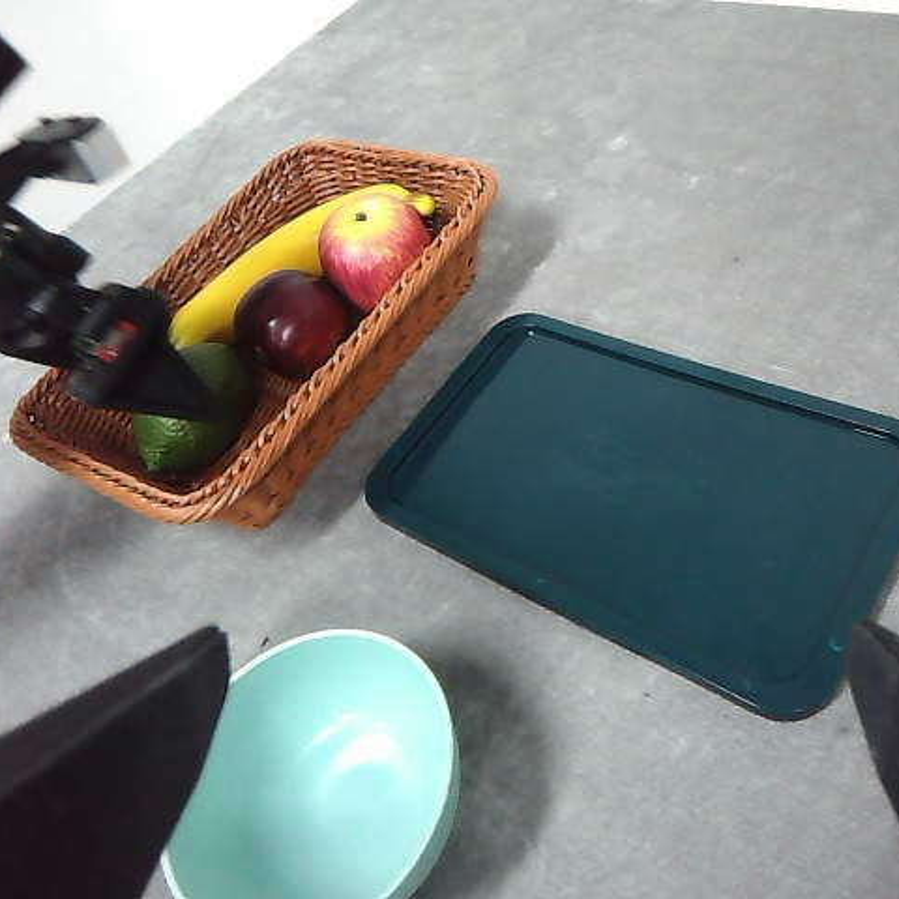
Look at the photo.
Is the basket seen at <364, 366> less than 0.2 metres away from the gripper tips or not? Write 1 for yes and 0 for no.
0

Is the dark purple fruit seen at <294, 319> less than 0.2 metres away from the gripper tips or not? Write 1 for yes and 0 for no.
0

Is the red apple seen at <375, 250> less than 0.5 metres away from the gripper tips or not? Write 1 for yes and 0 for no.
1

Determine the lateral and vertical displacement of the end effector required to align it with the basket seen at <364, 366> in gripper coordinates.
left: 0.099 metres / down: 0.060 metres

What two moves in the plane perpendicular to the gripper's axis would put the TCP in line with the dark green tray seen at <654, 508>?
right: 0.058 metres / down: 0.109 metres

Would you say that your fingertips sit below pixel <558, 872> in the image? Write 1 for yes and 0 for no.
0

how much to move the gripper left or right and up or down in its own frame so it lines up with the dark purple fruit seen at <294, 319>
left: 0.141 metres / down: 0.036 metres

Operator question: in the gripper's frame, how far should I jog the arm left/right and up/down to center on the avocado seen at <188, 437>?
left: 0.195 metres / down: 0.094 metres

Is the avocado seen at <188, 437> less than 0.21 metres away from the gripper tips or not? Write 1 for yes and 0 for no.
0

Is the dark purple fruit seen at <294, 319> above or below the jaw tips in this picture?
above

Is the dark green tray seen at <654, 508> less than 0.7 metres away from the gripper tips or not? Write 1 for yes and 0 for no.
1

